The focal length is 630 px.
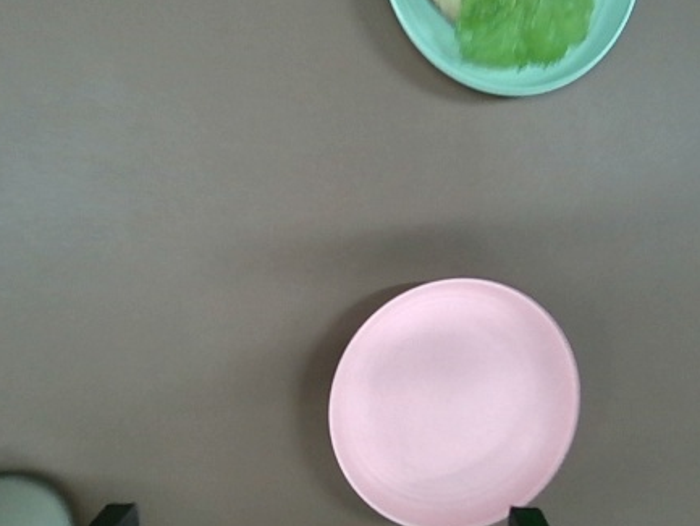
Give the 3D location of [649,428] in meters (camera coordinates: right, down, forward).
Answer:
(0.263, 0.145, 0.534)

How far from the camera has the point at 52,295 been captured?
1.460ft

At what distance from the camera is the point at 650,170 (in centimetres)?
51.4

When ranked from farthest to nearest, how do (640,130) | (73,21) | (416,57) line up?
(640,130)
(416,57)
(73,21)

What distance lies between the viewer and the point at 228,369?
0.470 m

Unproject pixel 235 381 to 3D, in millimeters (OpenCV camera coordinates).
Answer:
(-87, 90, 471)

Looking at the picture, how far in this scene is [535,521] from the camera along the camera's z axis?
0.133 meters

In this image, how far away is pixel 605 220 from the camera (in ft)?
1.678

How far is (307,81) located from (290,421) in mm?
255

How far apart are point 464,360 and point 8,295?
1.117 feet

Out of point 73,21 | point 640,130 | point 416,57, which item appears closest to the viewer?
point 73,21

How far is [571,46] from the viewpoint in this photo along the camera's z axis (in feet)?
1.574

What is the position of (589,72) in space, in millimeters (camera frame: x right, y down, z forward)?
(188, -150, 499)

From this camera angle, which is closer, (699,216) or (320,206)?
(320,206)

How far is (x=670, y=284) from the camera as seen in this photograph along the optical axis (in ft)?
1.725

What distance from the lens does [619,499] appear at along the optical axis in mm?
535

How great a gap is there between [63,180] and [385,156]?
22.9 centimetres

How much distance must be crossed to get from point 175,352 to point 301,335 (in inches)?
3.70

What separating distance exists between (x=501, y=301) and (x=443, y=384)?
0.264 feet

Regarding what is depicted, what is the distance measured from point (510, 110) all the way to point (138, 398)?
0.356 metres

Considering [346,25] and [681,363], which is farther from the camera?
[681,363]

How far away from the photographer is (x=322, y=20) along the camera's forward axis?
46.2cm
